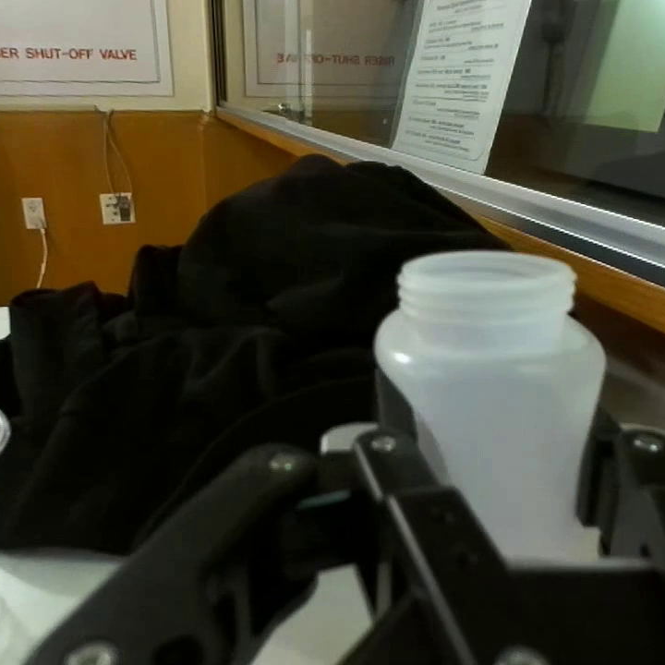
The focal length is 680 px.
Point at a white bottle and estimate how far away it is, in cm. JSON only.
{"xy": [492, 368], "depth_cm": 14.1}
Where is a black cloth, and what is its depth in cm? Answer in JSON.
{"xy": [272, 296], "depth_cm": 42.2}
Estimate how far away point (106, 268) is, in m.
3.013
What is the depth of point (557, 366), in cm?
14.2
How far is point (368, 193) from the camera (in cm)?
44.4
